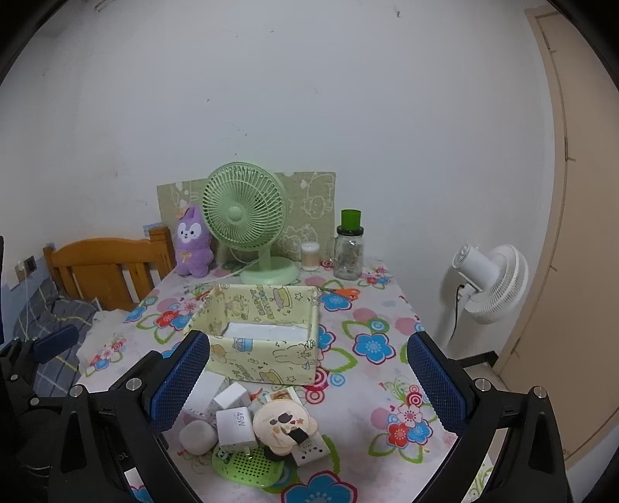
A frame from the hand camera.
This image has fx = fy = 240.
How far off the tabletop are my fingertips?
I'd estimate 22.9 centimeters.
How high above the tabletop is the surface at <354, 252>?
Its height is 8.1 centimeters.
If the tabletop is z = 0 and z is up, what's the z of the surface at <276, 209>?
Its height is 21.5 centimeters.
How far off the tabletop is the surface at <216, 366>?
It's 3.6 centimeters up.
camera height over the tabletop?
The camera is at 31.7 centimeters.
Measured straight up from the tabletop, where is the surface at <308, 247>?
It's 6.8 centimeters up.
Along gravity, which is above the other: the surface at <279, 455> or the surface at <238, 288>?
The surface at <238, 288> is higher.
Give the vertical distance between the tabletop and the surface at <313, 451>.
It's 2.0 centimeters up.
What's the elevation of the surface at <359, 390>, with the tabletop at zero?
Its height is 0.0 centimeters.
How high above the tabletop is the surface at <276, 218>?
Its height is 19.2 centimeters.
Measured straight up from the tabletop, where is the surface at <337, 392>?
Its height is 0.0 centimeters.
